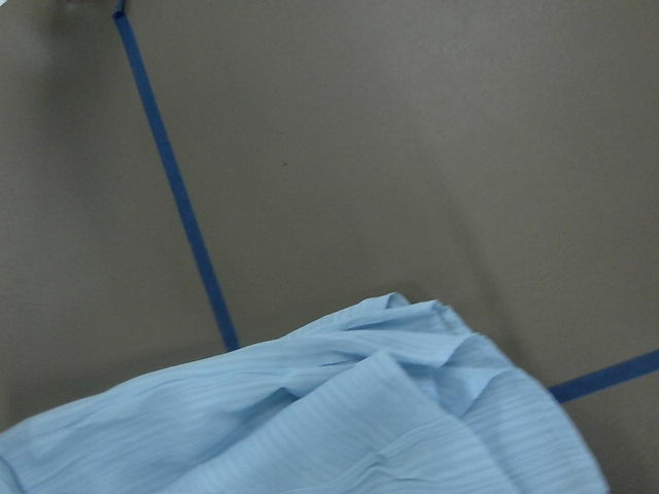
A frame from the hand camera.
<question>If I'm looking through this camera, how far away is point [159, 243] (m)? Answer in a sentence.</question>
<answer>The camera is 0.32 m from point [159, 243].</answer>
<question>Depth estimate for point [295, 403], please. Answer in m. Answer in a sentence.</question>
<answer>I'd estimate 0.26 m.</answer>
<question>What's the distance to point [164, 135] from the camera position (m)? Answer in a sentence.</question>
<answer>It's roughly 0.33 m from the lens.</answer>
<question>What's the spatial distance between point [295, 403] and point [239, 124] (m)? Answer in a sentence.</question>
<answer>That's roughly 0.18 m.</answer>
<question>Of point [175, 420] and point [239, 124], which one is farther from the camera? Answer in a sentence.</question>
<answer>My answer is point [239, 124].</answer>
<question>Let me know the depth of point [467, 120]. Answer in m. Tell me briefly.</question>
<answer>Depth: 0.28 m.</answer>
